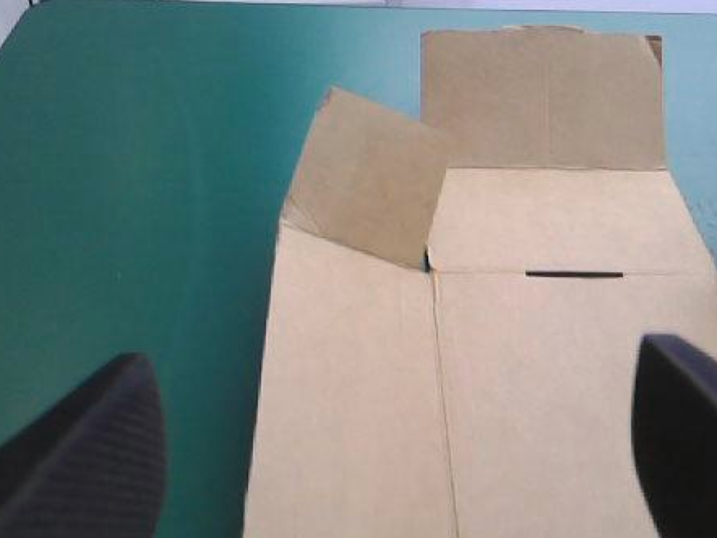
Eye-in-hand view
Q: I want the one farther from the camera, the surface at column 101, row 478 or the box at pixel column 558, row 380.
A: The box at pixel column 558, row 380
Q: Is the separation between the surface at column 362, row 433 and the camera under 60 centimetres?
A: Yes
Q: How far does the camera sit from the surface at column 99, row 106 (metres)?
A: ~0.617 metres
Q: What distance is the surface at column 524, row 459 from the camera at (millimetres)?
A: ~413 millimetres
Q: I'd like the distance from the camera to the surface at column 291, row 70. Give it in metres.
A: ~0.655 metres
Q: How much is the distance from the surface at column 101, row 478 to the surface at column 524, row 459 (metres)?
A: ~0.340 metres
